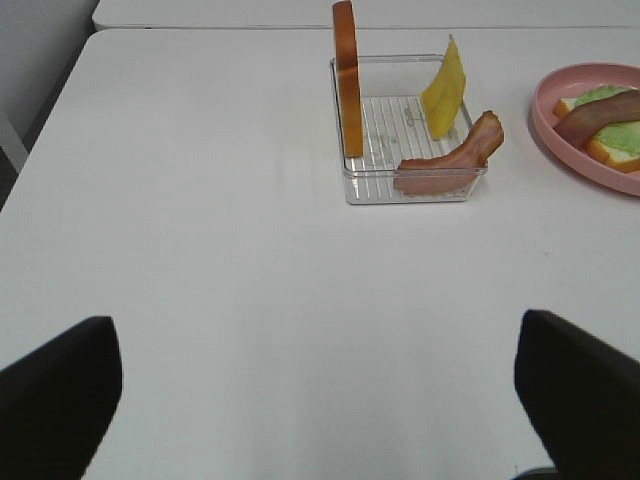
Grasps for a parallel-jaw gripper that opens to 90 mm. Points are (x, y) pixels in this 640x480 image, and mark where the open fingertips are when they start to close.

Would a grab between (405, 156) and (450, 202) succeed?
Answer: Yes

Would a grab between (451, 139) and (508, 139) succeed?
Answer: Yes

